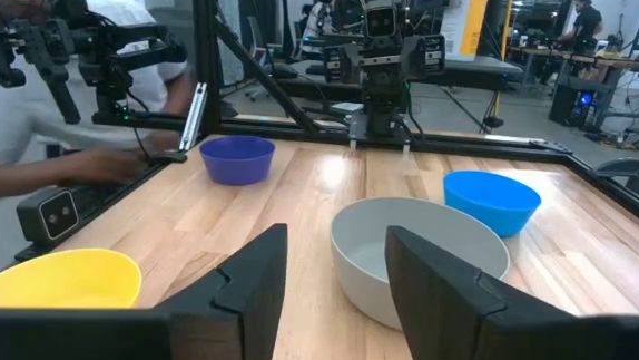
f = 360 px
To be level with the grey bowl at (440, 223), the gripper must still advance 25.0 cm.
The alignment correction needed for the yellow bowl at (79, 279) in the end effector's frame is 20.9 cm left and 13.4 cm down.
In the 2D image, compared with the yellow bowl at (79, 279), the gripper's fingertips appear higher.
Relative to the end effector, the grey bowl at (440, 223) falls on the right.
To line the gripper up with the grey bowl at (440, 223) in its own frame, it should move 12.6 cm right and 12.9 cm down.
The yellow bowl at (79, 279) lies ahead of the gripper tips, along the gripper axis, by 15.8 cm.
